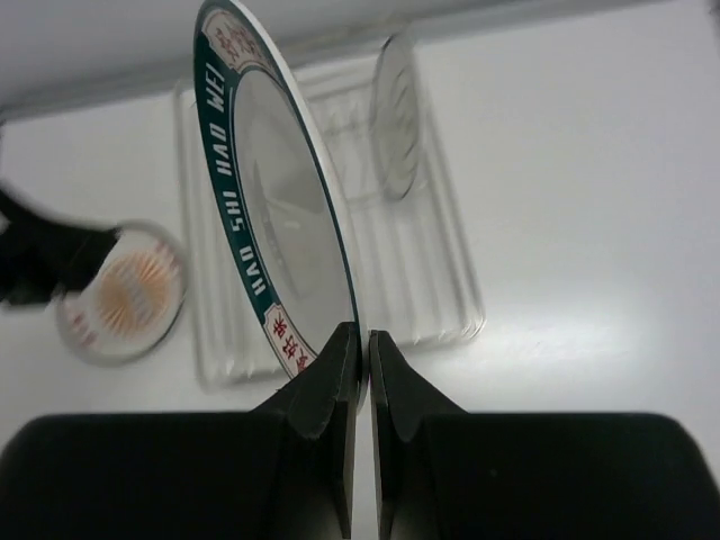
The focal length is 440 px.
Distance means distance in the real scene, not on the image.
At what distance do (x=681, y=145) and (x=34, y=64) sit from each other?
0.95 metres

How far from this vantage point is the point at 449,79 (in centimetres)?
61.2

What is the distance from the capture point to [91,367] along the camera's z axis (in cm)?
61.1

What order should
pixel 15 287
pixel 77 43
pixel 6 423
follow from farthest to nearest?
pixel 77 43 → pixel 6 423 → pixel 15 287

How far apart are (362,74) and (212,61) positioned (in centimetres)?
48.0

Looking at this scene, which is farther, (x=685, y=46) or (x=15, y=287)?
(x=685, y=46)

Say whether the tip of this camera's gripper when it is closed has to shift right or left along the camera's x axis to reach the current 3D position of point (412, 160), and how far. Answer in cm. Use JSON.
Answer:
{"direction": "right", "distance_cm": 5.4}

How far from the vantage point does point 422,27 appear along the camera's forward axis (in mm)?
639

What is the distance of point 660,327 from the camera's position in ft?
1.63

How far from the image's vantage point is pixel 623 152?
54.6cm

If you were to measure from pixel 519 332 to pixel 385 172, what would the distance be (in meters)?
0.27

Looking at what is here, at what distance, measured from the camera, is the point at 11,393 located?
62.5cm

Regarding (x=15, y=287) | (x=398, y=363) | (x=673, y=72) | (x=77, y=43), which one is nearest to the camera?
(x=398, y=363)

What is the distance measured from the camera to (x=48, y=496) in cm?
3.0

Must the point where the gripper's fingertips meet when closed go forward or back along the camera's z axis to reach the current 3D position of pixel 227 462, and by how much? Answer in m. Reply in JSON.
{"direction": "back", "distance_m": 0.115}

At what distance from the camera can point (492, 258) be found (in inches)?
21.49

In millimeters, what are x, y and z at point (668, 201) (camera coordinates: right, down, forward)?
(359, -88, 523)

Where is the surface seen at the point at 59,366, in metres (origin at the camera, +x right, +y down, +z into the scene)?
(-0.438, 0.129, 0.621)

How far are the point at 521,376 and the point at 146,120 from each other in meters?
0.66

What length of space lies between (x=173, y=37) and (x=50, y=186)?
30.6 cm

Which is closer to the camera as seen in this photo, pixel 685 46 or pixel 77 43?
pixel 685 46

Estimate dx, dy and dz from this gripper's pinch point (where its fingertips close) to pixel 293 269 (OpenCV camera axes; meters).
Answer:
(-0.033, -0.024, 0.061)

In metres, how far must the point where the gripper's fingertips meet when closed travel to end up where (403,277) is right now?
0.41

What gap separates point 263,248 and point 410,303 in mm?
344

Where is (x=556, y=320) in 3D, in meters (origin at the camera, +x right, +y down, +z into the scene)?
(0.220, 0.052, 0.517)

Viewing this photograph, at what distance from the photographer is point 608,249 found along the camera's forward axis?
0.52 meters

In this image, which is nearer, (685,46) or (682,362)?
(682,362)
